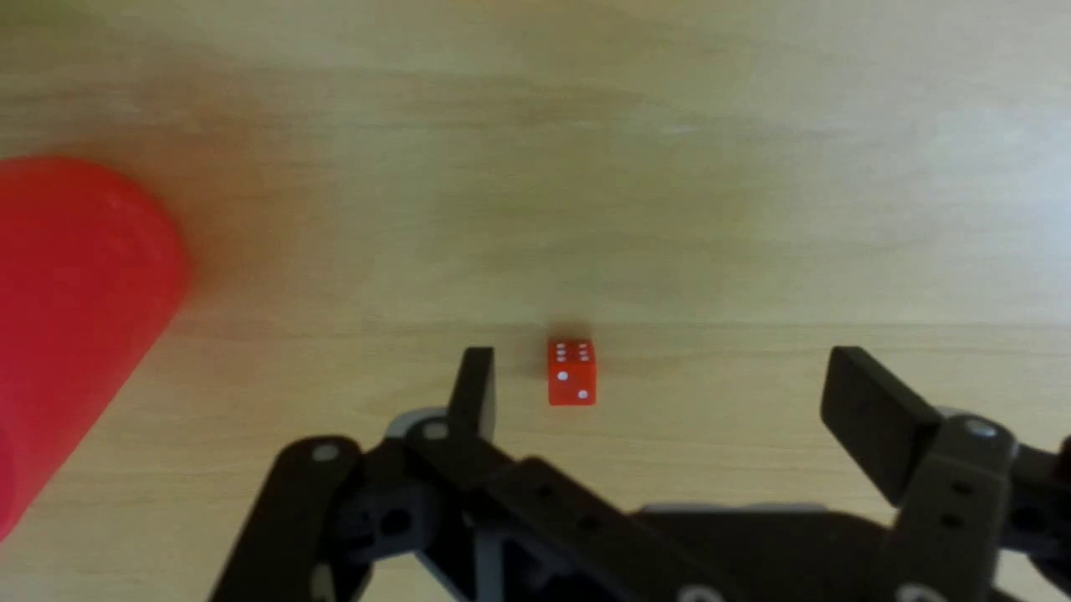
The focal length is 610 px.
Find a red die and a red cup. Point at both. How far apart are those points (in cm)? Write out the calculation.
Red die: pixel (571, 354), depth ~ 19.4 cm
Red cup: pixel (94, 268), depth ~ 14.0 cm
Offset across the image ~ 11.4 cm
Depth offset = 19.4 - 14.0 = 5.4 cm
Distance = sqrt(offset across the image**2 + depth offset**2) = sqrt(11.4**2 + 5.4**2) = 12.6 cm
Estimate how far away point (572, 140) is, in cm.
17.2
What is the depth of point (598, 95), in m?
0.167
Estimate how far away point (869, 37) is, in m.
0.162
